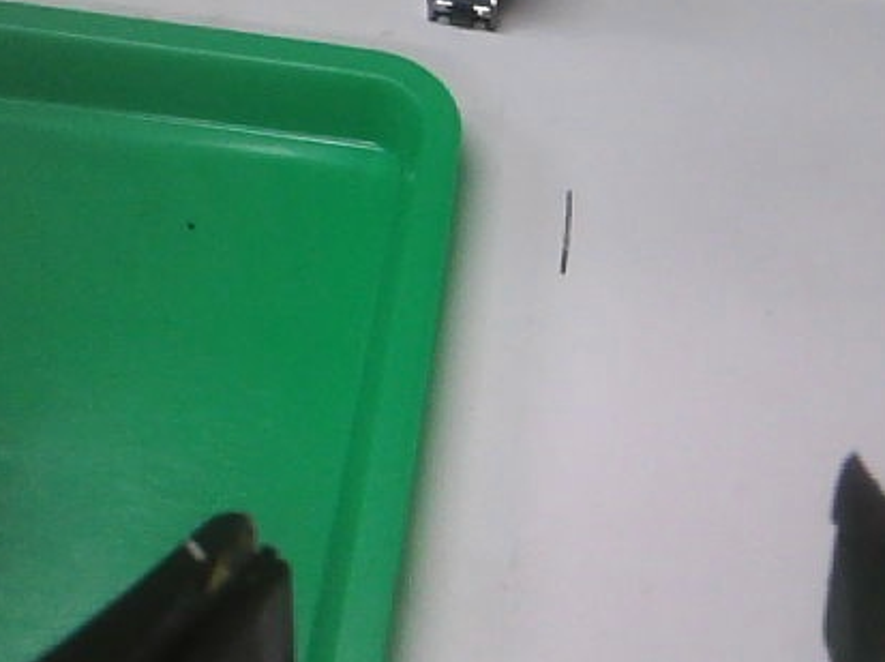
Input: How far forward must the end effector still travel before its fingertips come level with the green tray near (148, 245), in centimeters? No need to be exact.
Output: Approximately 26 centimeters
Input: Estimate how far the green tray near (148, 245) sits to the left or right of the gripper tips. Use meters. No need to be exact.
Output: 0.14 meters left
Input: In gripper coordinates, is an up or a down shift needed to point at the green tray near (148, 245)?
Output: Down
